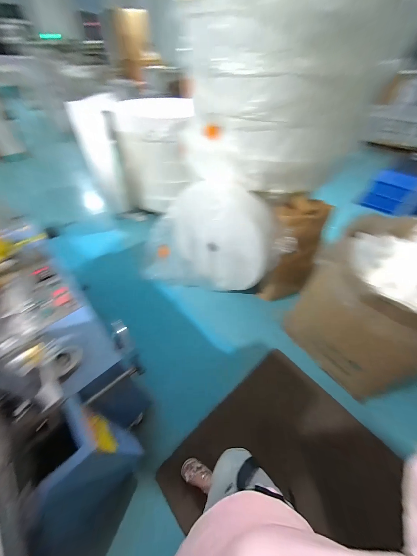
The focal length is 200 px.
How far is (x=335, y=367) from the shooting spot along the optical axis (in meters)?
1.344

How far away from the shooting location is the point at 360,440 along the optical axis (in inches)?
46.18

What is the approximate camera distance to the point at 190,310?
1.810m

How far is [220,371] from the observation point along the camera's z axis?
1732 mm

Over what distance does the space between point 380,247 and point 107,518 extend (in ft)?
6.066

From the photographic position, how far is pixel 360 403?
1.251 meters

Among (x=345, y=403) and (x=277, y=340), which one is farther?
(x=277, y=340)

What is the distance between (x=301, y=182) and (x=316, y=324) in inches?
40.22

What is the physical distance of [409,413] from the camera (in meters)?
1.045

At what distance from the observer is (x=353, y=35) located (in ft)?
3.349

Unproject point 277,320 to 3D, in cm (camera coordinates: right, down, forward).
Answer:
(56.9, 35.2, 169.1)

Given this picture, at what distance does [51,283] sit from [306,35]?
170.4 cm

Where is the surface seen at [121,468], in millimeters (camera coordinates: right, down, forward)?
(-405, 884, 949)

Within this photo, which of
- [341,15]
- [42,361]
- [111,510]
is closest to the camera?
[42,361]

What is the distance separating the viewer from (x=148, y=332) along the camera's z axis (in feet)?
5.551

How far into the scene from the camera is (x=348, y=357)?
1262 mm

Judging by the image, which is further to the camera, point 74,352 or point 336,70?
point 336,70

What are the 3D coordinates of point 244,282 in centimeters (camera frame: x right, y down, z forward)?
(30.5, 4.0, 171.9)

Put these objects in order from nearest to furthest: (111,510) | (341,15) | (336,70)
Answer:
(111,510) < (341,15) < (336,70)

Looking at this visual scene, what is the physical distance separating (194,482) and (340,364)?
1.056 metres

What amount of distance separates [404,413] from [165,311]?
5.283 feet

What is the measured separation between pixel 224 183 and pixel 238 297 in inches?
36.14

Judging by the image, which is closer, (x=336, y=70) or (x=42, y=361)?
(x=42, y=361)
